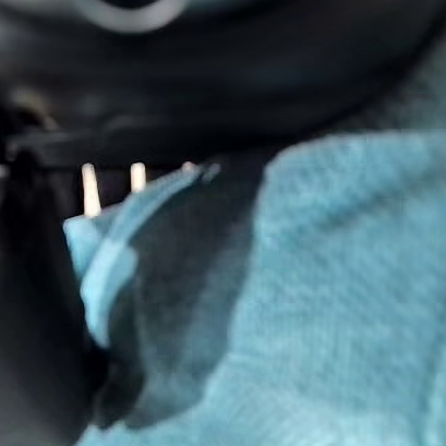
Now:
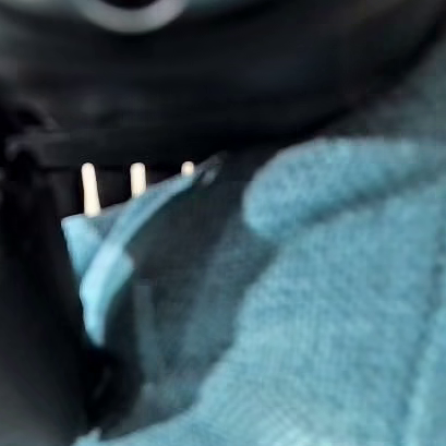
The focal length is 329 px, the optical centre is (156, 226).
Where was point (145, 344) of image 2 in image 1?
moved
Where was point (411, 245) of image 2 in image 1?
moved
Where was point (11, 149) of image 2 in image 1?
on the gripper
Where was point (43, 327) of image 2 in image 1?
on the gripper
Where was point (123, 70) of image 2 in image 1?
on the gripper
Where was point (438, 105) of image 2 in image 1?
moved
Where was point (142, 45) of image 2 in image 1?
on the gripper
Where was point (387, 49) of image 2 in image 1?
on the gripper
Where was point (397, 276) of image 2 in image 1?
moved
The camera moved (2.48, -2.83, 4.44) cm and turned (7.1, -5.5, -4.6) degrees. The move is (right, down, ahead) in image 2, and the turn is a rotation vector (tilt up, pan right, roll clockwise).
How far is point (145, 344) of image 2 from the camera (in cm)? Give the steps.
Same point in image 1: it moved, so can't triangulate
Depth by eye ≈ 7.4 cm
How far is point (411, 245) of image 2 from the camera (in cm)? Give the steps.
Same point in image 1: it moved, so can't triangulate
Depth by eye ≈ 5.8 cm
